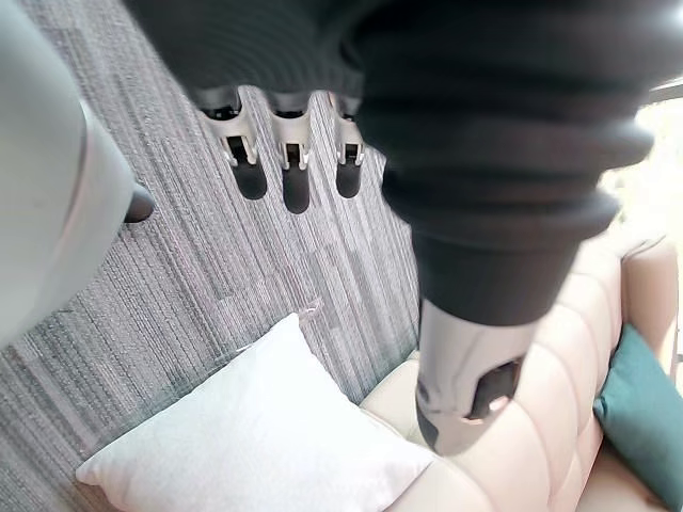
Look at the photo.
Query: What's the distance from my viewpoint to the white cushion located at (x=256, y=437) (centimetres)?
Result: Its depth is about 50.0 cm.
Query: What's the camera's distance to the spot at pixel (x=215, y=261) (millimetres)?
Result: About 600 mm from the camera.
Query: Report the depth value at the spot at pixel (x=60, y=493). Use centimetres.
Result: About 47.1 cm from the camera.
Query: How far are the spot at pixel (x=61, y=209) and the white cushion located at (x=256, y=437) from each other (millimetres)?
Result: roughly 432 mm
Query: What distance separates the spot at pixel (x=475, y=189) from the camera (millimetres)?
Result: That's 53 mm.
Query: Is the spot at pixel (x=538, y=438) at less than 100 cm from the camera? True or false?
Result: True
